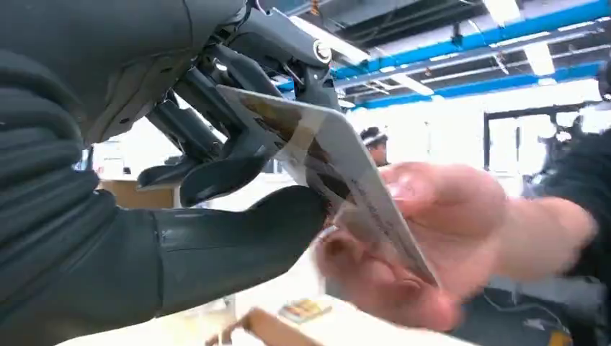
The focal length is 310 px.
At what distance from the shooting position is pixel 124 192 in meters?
0.84
